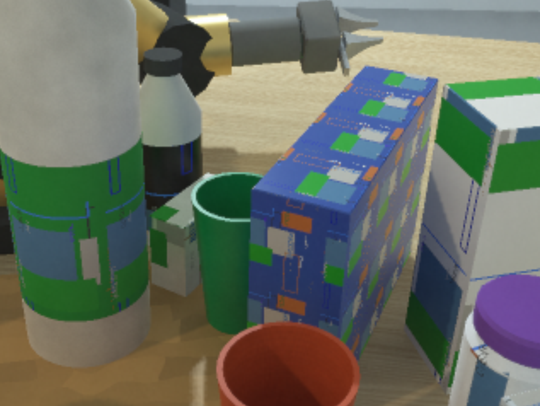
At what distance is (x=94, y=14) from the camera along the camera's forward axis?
40.9 cm

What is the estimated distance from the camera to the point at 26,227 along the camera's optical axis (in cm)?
47.0

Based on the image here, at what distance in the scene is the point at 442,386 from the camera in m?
0.52

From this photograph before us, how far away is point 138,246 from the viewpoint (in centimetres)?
50.5

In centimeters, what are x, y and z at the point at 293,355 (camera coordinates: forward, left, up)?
(41.4, -1.2, -8.2)

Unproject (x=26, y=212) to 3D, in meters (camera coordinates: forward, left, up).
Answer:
(0.463, 0.148, -0.006)

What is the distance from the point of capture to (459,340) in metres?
0.49

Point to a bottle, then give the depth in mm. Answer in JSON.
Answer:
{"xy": [68, 128], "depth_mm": 429}

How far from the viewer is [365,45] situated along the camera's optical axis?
0.81m

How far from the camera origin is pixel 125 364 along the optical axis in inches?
20.70

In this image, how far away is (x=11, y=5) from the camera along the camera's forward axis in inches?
15.81
